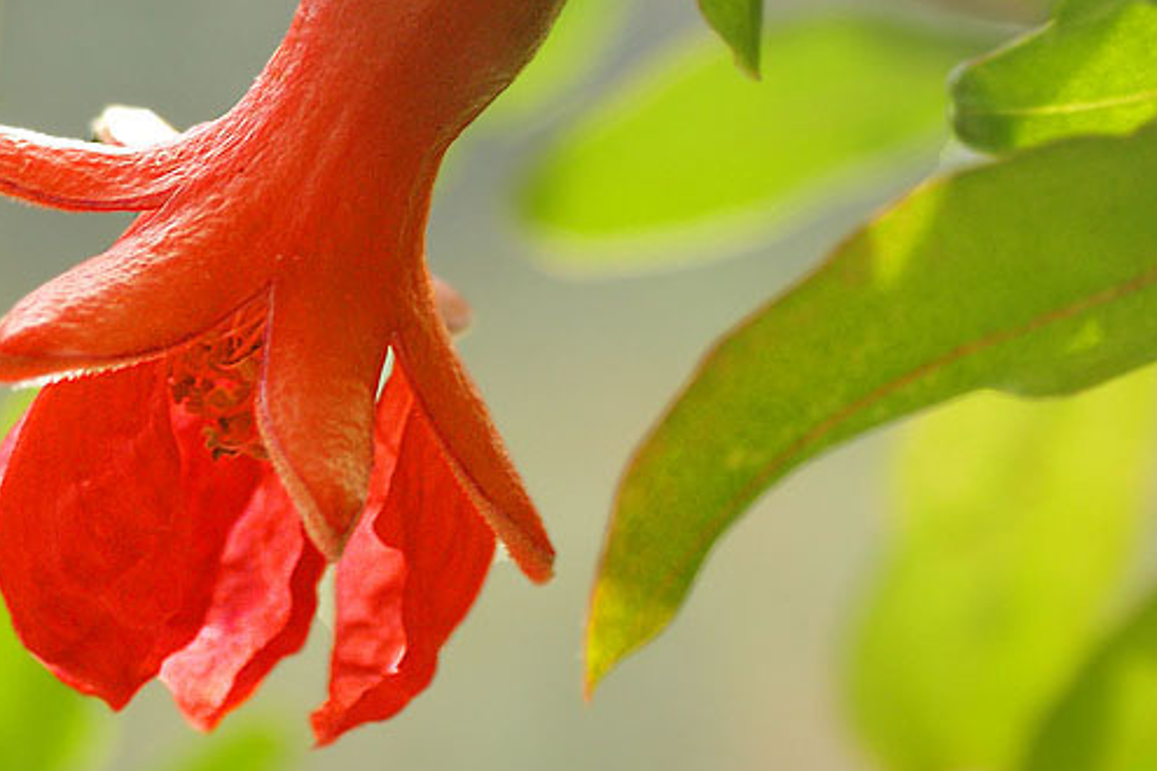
Quick one: depth of the red petal at column 403, row 573 in inches? Use a full sentence.
=> The range from the camera to the red petal at column 403, row 573 is 5.3 in.
Quick one: depth of the surface at column 106, row 475 in inches? Use a full sentence.
=> The camera is separated from the surface at column 106, row 475 by 5.2 in.
Say the depth of the red flower tube at column 291, row 295. I need it in inches. Use a full sentence.
=> From the lens, the red flower tube at column 291, row 295 is about 5.0 in away.
is the surface at column 1144, row 730 further away than 15 in from cam
=> no
Depth estimate for the surface at column 1067, row 727, please. I need it in inches. Use a full sentence.
=> The camera's distance to the surface at column 1067, row 727 comes out to 7.5 in.
Estimate how far from the lens the surface at column 153, row 475 is. I need it in inches. Use a full sentence.
=> From where the picture was taken, the surface at column 153, row 475 is about 5.2 in away.
How far would I have to move to get from the red flower tube at column 291, row 295 to the red petal at column 403, row 573 in a straight line in inches? Use a full sentence.
=> The red flower tube at column 291, row 295 and the red petal at column 403, row 573 sit about 0.6 in from each other.
